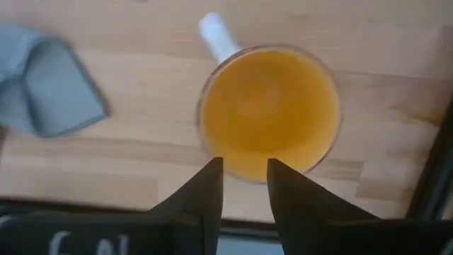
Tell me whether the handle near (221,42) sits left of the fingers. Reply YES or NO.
YES.
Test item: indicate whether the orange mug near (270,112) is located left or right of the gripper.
Right.
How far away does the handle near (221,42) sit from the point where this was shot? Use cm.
14.2 cm.
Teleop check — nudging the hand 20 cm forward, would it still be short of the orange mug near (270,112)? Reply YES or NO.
NO.
